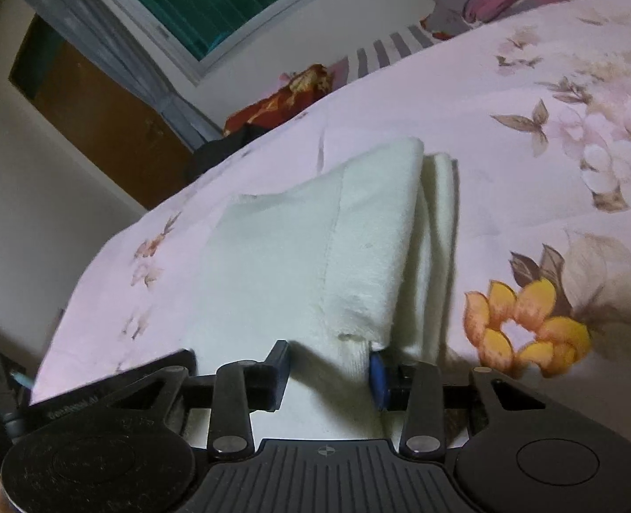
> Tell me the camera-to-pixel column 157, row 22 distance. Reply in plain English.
Pixel column 157, row 22 lies at roughly 1.45 m from the camera.
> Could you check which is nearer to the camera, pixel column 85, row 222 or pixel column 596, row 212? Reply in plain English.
In the comparison between pixel column 85, row 222 and pixel column 596, row 212, the closer to the camera is pixel column 596, row 212.
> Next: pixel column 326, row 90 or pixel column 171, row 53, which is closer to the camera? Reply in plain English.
Of the two, pixel column 326, row 90 and pixel column 171, row 53, the one nearest the camera is pixel column 326, row 90.
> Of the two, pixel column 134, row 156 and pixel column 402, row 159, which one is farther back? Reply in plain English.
Of pixel column 134, row 156 and pixel column 402, row 159, the more distant from the viewpoint is pixel column 134, row 156.
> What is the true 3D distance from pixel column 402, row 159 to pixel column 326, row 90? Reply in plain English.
Pixel column 326, row 90 lies at a distance from pixel column 402, row 159 of about 1.20 m.
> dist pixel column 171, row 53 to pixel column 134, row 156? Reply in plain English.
The actual distance between pixel column 171, row 53 and pixel column 134, row 156 is close to 0.84 m.
